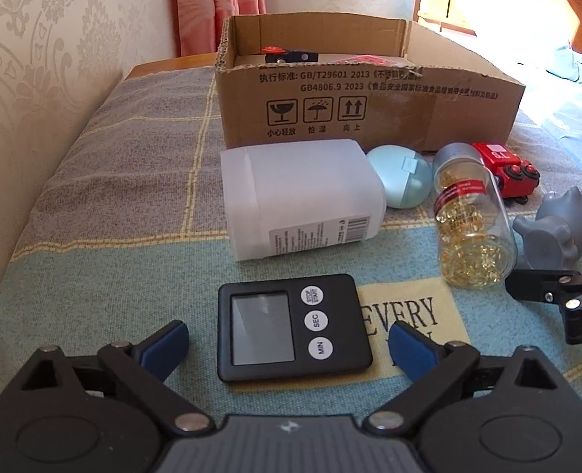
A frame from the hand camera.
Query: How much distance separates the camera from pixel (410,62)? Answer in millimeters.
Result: 398 mm from the camera.
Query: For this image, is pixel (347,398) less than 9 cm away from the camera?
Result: Nope
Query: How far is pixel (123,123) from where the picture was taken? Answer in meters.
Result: The camera is 0.275 m from pixel (123,123).
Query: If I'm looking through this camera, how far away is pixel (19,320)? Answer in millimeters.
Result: Close to 146 mm.
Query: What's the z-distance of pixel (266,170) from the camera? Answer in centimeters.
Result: Depth: 16.9 cm.
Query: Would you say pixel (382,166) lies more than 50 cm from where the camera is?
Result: Nope
